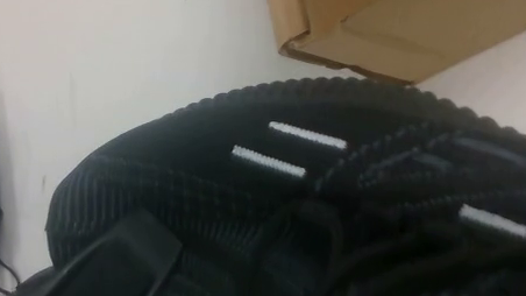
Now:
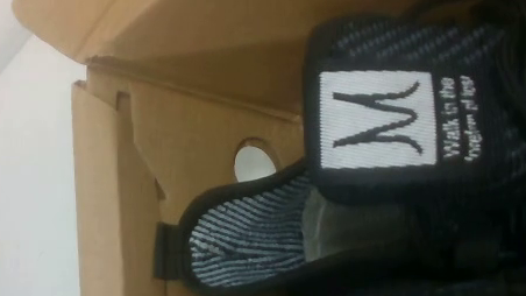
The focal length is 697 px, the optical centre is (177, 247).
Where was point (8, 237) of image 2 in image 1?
[23, 31]
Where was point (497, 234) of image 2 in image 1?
out of view
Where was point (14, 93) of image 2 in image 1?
out of view
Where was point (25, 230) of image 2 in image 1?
[42, 17]
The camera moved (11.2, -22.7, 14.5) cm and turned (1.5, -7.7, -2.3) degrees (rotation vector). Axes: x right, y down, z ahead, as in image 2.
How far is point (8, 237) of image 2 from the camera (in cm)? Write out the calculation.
In image 1: (23, 31)
Lens distortion: small
With the camera's turn undone = (23, 31) rotated by (-1.5, 7.7, 2.3) degrees = (128, 51)
Shift in y = 51 - 237 = -186 px
Pixels from centre = 51 - 247 = -196 px
Depth = (focal length × move down - pixels from centre × move ahead) / shift = (697 × (-22.7) - (-196) × 14.5) / (-186) = (-15821.9 - (-2842)) / (-186) = -12979.9 / (-186) = 69.8 cm
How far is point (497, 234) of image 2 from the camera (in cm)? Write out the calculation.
In image 1: out of view, so can't triangulate
Estimated depth ≈ 16.9 cm
